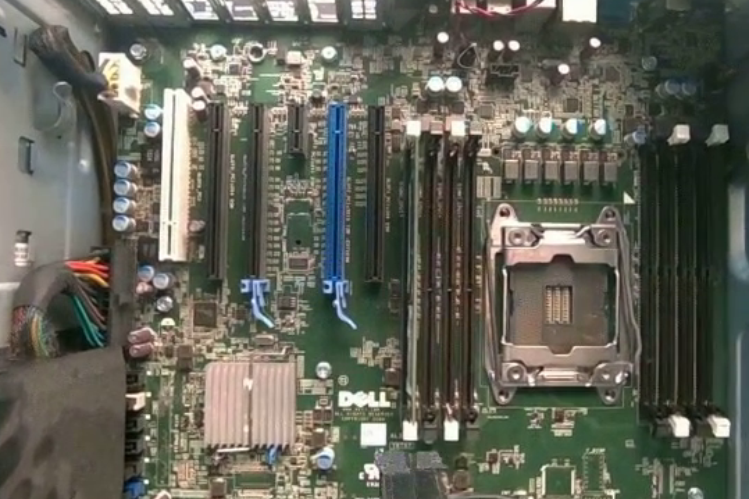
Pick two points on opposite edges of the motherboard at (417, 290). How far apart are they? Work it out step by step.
Real size ≈ 30.7 cm
Edge pixels: (139, 295), (720, 285)
Apparent size = √((720 - 139)² + (295 - 285)²) = 581 px
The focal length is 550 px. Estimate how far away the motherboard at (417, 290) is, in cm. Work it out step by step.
Depth = focal length × real size / apparent size = 550 × 30.7 / 581 = 29.1 cm
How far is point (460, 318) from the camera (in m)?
0.286
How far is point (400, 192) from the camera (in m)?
0.290
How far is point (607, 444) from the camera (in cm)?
28.8
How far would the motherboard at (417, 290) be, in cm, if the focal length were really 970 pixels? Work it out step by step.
Depth = focal length × real size / apparent size = 970 × 30.7 / 581 = 51.3 cm
